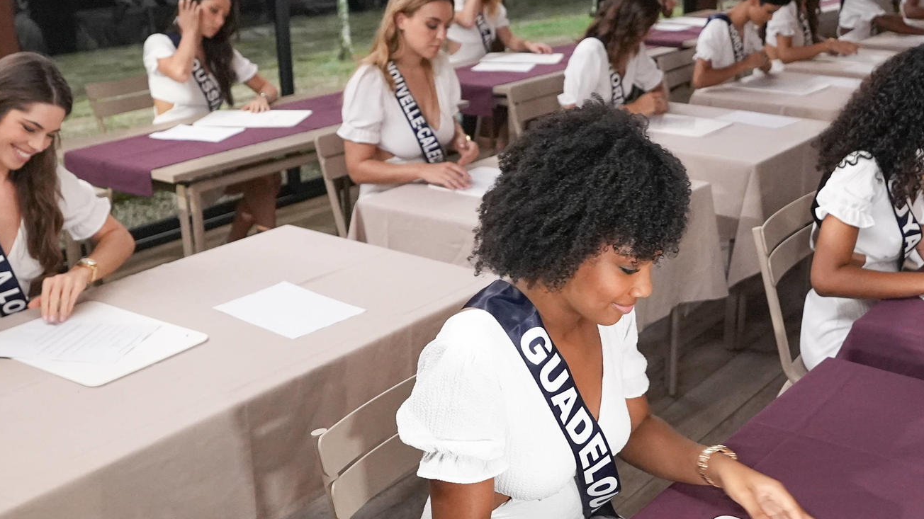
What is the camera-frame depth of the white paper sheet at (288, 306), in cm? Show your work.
Edge pixels: (214, 307), (363, 312)
Actual size across the view ≈ 33.7 cm
Apparent size = √((363 - 214)² + (312 - 307)²) = 149 px
Focal length ≈ 1060 px
Depth = focal length · actual size / apparent size = 1060 · 33.7 / 149 = 239.7 cm
